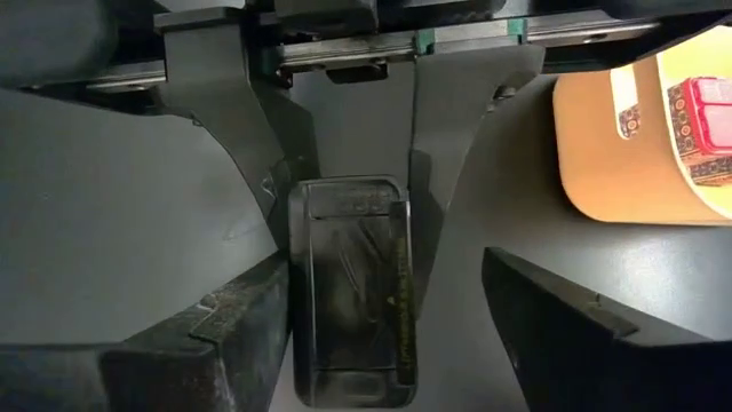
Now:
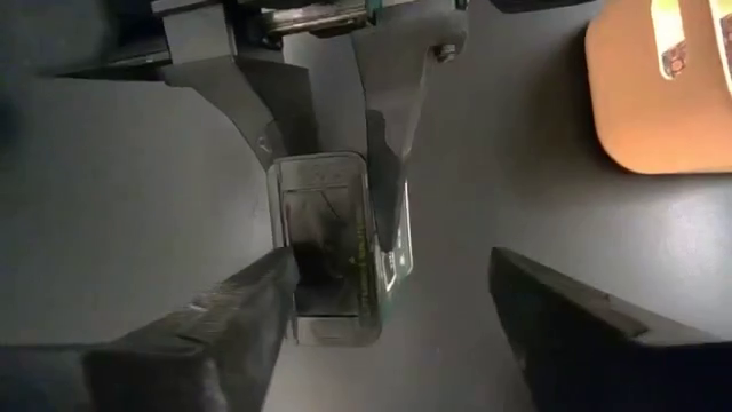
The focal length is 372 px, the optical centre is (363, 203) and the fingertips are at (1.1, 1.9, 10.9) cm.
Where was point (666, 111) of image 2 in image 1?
[622, 166]
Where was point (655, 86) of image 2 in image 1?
[613, 143]
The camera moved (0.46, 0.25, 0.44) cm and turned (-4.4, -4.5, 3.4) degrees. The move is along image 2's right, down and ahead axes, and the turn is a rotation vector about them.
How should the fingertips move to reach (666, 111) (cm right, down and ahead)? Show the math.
Same point in image 1: (622, 166)
Lens distortion: small
With the camera's turn undone = (622, 166) rotated by (4.4, 4.5, -3.4) degrees = (668, 116)
Parallax in y = 116 − 111 = 5 px, too small to triangulate
Estimated depth ≈ 24.1 cm
Right of the camera ≈ 20.0 cm
Down from the camera ≈ -6.0 cm
Offset = (right, down, depth) − fingertips = (20.0, -6.0, 24.1) − (1.1, 1.9, 10.9) = (18.9, -7.9, 13.2) cm
Would the fingertips close on that exact spot? no
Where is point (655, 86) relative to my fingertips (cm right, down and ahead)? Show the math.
Same point in image 1: (613, 143)
Lens distortion: small
With the camera's turn undone = (613, 143) rotated by (4.4, 4.5, -3.4) degrees = (658, 92)
Parallax in y = 92 − 86 = 6 px, too small to triangulate
Estimated depth ≈ 24.7 cm
Right of the camera ≈ 19.8 cm
Down from the camera ≈ -7.9 cm
Offset = (right, down, depth) − fingertips = (19.8, -7.9, 24.7) − (1.1, 1.9, 10.9) = (18.7, -9.8, 13.8) cm
Would the fingertips close on that exact spot? no
